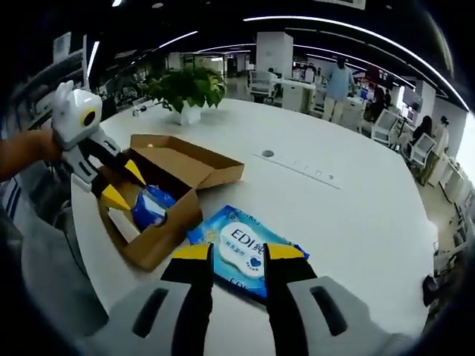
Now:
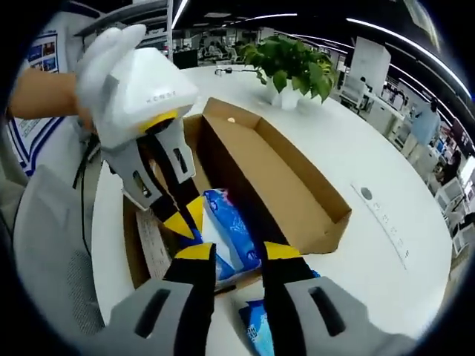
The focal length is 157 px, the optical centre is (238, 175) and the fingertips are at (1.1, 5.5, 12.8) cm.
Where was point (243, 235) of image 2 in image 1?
[171, 201]
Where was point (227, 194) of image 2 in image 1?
[158, 186]
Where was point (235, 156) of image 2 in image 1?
[154, 162]
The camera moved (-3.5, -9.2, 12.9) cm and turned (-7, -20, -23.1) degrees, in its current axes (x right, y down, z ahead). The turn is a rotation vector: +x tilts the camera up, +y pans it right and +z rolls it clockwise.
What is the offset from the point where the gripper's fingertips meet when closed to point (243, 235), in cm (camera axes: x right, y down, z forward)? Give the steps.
Match in image 1: (171, 201)
Lens distortion: small
Without the rotation = (171, 201) rotated by (7, 20, 23.1) degrees = (228, 165)
Disparity in y = 165 - 235 = -70 px
Pixels from centre = 165 - 175 = -10 px
Depth = (focal length · move down - pixels from centre · move ahead) / disparity = (157 · (-9.2) - (-10) · 12.9) / (-70) = (-1444.4 - (-129)) / (-70) = -1315.4 / (-70) = 18.8 cm
Right of the camera ≈ 0.7 cm
Down from the camera ≈ 7.6 cm
Offset = (right, down, depth) - fingertips = (0.7, 7.6, 18.8) - (1.1, 5.5, 12.8) = (-0.4, 2.1, 6.0) cm
Between the fingers? no
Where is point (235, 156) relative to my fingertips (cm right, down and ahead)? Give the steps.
Match in image 1: (154, 162)
Lens distortion: too large to triangulate
Depth by eye ≈ 21.3 cm
Right of the camera = (x - centre x) · depth / focal length = (235 - 238) · 21.3 / 157 = -0.4 cm
Down from the camera = (y - centre y) · depth / focal length = (156 - 175) · 21.3 / 157 = -2.6 cm
Offset = (right, down, depth) - fingertips = (-0.4, -2.6, 21.3) - (1.1, 5.5, 12.8) = (-1.5, -8.1, 8.5) cm
Between the fingers? no
